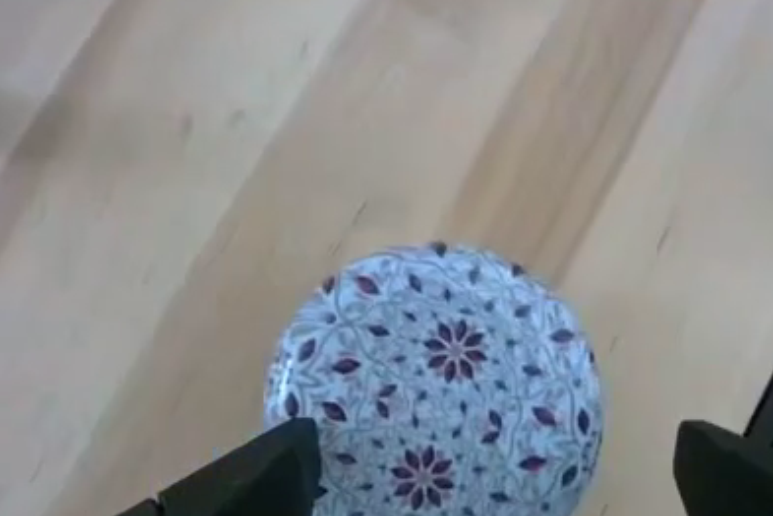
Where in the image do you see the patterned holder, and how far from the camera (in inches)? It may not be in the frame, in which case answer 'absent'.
(437, 412), 4.5 inches
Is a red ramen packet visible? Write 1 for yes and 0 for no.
0
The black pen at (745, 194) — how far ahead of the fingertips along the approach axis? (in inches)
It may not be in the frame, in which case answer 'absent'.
absent
